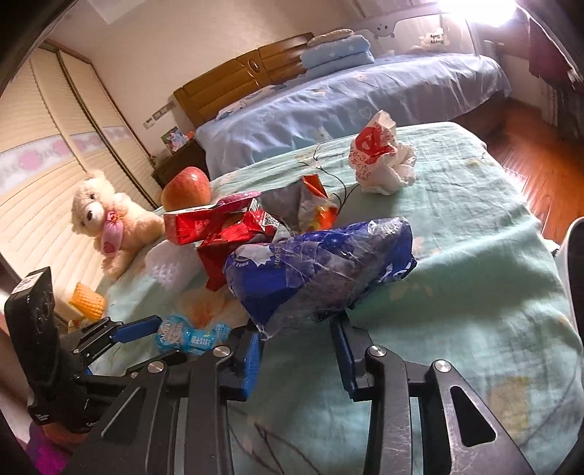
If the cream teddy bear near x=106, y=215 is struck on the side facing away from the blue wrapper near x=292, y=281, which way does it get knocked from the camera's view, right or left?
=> right
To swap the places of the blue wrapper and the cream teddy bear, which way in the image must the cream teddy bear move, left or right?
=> right
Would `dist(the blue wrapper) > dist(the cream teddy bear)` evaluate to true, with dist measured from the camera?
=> no
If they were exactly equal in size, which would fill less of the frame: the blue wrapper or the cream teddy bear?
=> the cream teddy bear
